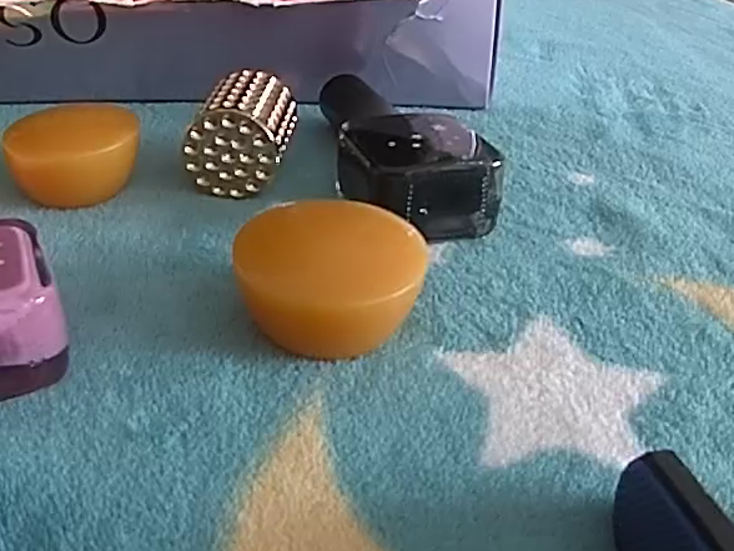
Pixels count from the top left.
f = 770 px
| the gold studded cylinder grip opening | 24 millimeters |
| est. length of the gold studded cylinder | 36 millimeters |
| which nearer the orange puck or the gold studded cylinder | the orange puck |
| direct distance the black bottle near [421, 169]–the orange puck near [330, 277] | 44 millimeters |
